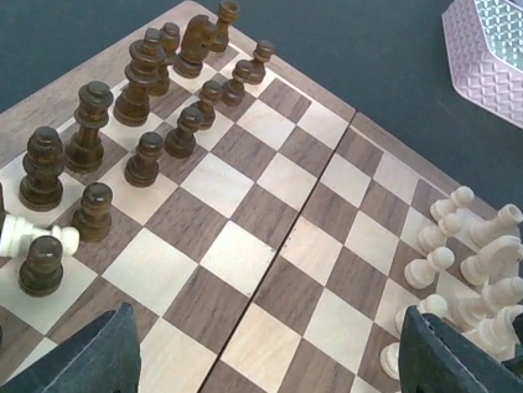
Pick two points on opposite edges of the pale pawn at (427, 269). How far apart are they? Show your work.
Physical size ≈ 2.9 cm
Edge pixels: (406, 280), (454, 256)
Size in the image = √((454 − 406)² + (280 − 256)²) = 54 px
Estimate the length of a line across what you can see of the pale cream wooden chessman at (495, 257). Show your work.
Physical size ≈ 3.9 cm
Edge pixels: (464, 277), (520, 242)
Size in the image = √((520 − 464)² + (277 − 242)²) = 66 px
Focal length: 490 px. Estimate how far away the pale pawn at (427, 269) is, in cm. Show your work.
Distance = focal length × physical size / size in the image = 490 × 2.9 / 54 = 26.3 cm
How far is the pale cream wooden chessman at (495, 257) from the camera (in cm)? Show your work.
Distance = focal length × physical size / size in the image = 490 × 3.9 / 66 = 29.0 cm
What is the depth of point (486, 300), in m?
0.247
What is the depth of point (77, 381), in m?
0.067
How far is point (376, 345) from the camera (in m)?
0.231
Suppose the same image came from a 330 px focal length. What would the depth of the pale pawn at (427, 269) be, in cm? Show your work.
Distance = focal length × physical size / size in the image = 330 × 2.9 / 54 = 17.7 cm
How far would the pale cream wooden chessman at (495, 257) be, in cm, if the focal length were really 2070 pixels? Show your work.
Distance = focal length × physical size / size in the image = 2070 × 3.9 / 66 = 122.3 cm
